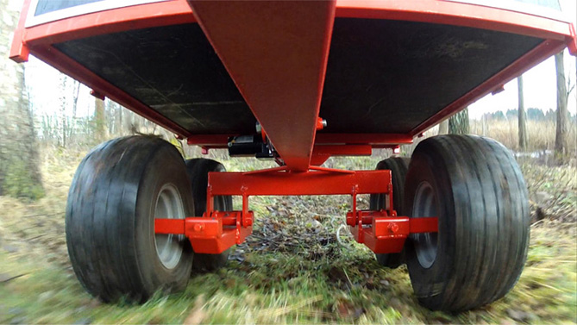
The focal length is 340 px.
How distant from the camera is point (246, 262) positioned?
136 inches

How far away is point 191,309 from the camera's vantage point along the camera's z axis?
191 centimetres

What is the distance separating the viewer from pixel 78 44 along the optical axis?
152cm

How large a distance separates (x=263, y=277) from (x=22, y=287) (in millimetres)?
1601

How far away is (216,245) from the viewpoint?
7.39 ft

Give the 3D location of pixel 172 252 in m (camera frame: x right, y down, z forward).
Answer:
(-0.81, 0.63, 2.39)

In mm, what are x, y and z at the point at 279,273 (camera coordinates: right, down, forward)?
(-74, 952, 2924)

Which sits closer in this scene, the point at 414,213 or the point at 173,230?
the point at 173,230

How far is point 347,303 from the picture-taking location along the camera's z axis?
7.13 feet

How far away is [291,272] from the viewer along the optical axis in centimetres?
296

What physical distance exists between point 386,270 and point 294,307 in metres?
1.59

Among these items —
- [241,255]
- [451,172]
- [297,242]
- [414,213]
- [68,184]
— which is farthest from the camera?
[68,184]

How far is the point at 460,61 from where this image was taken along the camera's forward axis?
1778 mm

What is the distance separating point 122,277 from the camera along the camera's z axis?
1.89 metres

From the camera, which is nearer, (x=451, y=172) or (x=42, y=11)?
(x=42, y=11)

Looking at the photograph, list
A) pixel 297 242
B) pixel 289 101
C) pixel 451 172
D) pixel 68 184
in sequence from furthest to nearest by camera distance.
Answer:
pixel 68 184, pixel 297 242, pixel 451 172, pixel 289 101

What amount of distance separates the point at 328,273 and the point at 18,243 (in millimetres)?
2695

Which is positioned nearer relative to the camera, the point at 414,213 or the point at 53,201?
the point at 414,213

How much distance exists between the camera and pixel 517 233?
6.23 ft

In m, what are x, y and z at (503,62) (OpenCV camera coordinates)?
(1.11, -0.52, 1.76)

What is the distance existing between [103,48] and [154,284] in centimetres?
133

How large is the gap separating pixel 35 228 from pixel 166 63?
275 cm

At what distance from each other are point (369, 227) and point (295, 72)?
232 centimetres
